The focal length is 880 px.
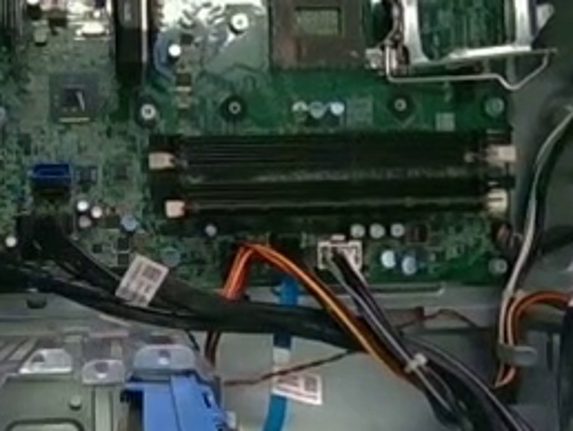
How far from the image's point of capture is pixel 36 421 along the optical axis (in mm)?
389

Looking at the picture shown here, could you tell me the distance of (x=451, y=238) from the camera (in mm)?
418

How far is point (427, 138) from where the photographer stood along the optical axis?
1.355 ft

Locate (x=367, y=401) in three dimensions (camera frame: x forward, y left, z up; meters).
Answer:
(0.427, -0.038, -0.088)

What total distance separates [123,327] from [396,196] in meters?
0.135

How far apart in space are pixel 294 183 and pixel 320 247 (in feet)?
0.110

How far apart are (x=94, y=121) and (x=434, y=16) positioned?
161 mm

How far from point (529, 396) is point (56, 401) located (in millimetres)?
207

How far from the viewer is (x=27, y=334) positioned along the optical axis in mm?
382

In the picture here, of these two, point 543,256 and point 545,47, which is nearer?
point 545,47

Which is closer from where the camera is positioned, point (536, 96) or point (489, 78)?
point (489, 78)

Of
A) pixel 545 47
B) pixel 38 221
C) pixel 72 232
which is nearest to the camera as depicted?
pixel 38 221

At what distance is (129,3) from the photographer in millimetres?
324

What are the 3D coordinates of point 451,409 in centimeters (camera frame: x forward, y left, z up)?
(35.1, -6.3, -7.5)

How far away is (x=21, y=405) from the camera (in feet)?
1.270

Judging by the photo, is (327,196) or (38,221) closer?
(38,221)

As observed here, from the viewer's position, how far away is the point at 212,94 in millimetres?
400

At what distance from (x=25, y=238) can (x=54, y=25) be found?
9.7cm

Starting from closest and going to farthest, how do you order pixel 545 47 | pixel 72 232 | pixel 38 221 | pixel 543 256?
pixel 38 221, pixel 72 232, pixel 545 47, pixel 543 256

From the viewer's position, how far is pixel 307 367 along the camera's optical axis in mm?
361

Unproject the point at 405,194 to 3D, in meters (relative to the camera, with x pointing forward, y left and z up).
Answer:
(0.409, -0.051, 0.009)

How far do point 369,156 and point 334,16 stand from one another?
0.215 ft

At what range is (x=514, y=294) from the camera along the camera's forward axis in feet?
1.345
